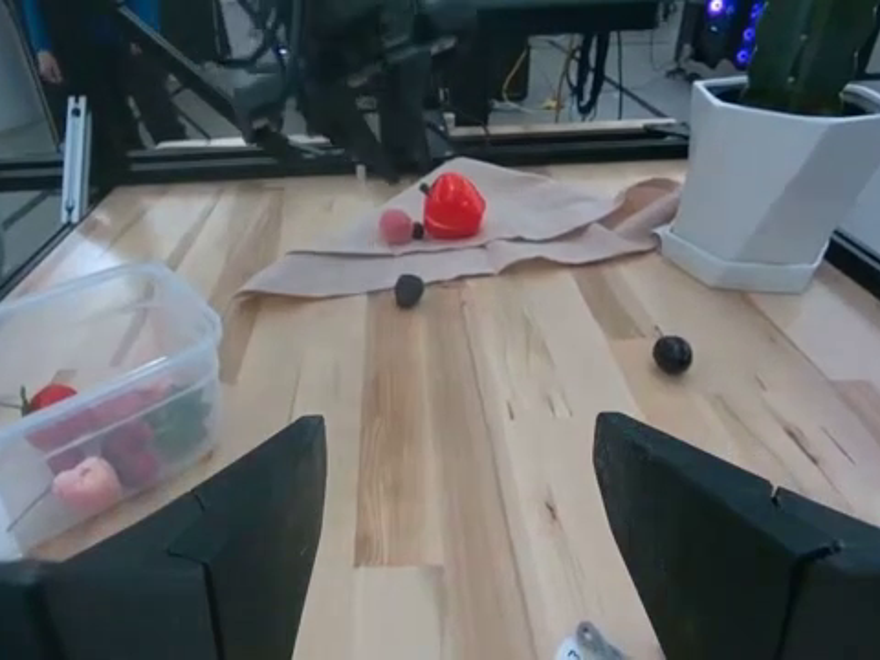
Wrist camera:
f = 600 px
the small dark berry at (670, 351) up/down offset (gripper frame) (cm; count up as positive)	-9
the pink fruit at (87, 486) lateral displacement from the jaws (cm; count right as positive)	-17
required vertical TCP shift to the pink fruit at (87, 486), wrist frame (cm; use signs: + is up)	-12
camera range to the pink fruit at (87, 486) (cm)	29
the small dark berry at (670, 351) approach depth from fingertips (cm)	27
